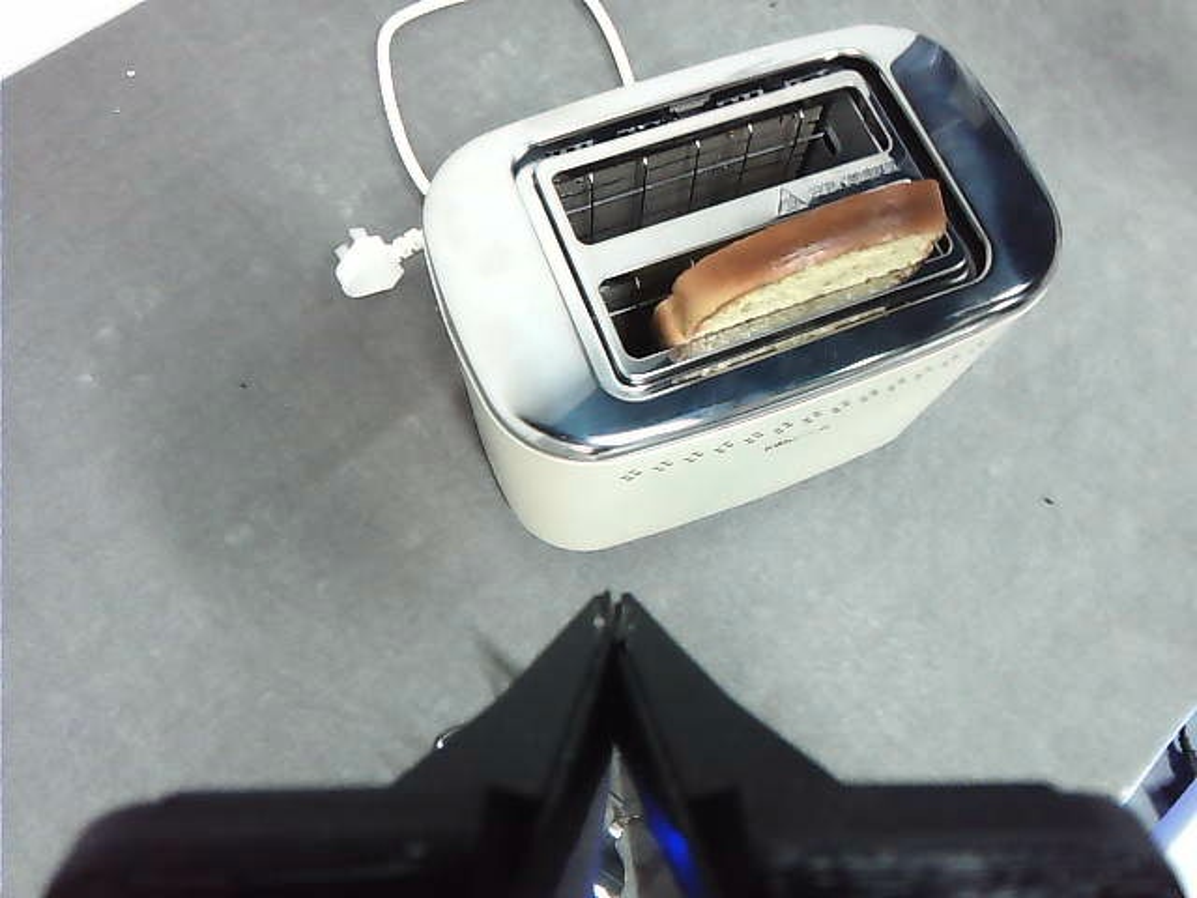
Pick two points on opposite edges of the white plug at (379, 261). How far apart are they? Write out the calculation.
True span ≈ 3.4 cm
Edges: (379, 236), (379, 292)
Apparent span = 292 − 236 = 56 px
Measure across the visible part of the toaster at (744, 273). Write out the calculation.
True span ≈ 24.5 cm
Edges: (462, 368), (1037, 176)
Apparent span = √((1037 − 462)² + (368 − 176)²) = 606 px
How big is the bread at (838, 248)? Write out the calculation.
True span ≈ 10.5 cm
Edges: (657, 307), (945, 215)
Apparent span = √((945 − 657)² + (307 − 215)²) = 302 px
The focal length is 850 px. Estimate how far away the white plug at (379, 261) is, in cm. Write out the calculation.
Distance = focal length × true span ÷ apparent span = 850 × 3.4 ÷ 56 = 51.6 cm
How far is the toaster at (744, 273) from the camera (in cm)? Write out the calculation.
Distance = focal length × true span ÷ apparent span = 850 × 24.5 ÷ 606 = 34.4 cm
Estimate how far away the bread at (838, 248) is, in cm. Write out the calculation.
Distance = focal length × true span ÷ apparent span = 850 × 10.5 ÷ 302 = 29.6 cm
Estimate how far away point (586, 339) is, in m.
0.31
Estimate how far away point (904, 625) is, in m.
0.47
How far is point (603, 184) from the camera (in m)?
0.36
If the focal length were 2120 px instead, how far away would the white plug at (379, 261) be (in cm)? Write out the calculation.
Distance = focal length × true span ÷ apparent span = 2120 × 3.4 ÷ 56 = 128.7 cm
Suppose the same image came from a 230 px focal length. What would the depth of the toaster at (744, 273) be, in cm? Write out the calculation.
Distance = focal length × true span ÷ apparent span = 230 × 24.5 ÷ 606 = 9.3 cm
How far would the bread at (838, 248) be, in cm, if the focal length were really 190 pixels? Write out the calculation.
Distance = focal length × true span ÷ apparent span = 190 × 10.5 ÷ 302 = 6.6 cm
